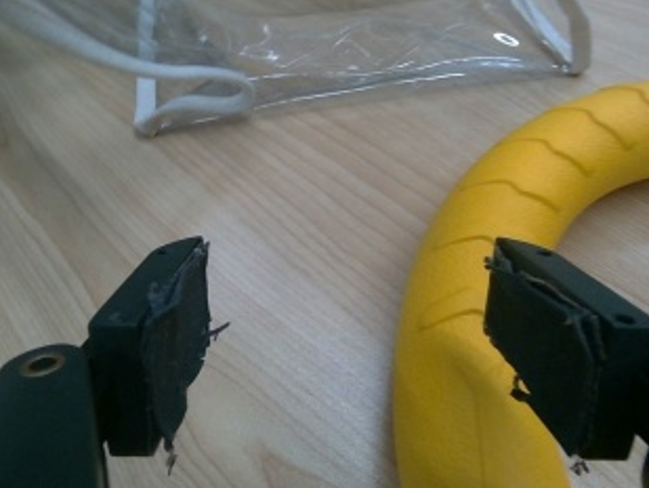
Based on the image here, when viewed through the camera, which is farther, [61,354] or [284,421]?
[284,421]

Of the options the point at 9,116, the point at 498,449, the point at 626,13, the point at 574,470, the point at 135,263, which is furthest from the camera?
the point at 626,13

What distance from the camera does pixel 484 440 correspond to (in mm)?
100

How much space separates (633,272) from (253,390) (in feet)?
0.498

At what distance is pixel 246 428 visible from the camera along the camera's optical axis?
149mm

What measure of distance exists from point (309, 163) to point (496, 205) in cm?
9.9

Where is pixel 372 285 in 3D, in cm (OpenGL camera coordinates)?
(1.9, -1.6, -18.1)

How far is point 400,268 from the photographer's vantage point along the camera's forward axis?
0.611 ft

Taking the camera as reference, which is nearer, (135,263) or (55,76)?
(135,263)

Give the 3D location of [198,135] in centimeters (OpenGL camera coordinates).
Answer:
(-6.6, 5.7, -23.7)

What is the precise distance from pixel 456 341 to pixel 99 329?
8.3 centimetres

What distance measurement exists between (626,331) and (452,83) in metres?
0.220

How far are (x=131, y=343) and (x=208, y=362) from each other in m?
0.103

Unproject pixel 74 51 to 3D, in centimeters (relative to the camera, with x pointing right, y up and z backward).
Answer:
(-9.1, 7.0, -16.2)

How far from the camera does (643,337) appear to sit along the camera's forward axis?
0.066 metres

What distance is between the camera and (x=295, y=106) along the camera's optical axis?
0.249m

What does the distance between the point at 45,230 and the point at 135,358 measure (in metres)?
0.168

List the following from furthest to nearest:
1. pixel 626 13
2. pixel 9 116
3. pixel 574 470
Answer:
pixel 626 13 > pixel 9 116 > pixel 574 470

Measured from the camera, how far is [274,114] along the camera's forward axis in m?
0.246

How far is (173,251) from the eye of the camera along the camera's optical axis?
0.296 ft

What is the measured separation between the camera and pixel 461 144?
0.750 feet

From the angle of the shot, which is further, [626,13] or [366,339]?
[626,13]

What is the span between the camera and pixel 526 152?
163 millimetres
